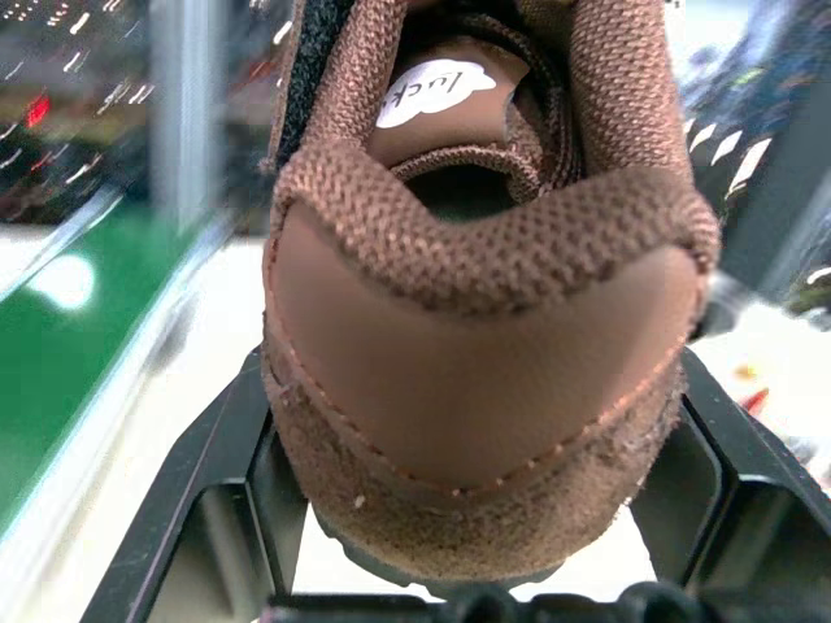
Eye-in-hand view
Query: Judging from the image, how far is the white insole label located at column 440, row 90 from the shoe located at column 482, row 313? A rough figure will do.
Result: 5 centimeters.
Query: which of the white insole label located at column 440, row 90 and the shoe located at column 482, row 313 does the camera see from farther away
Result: The white insole label.
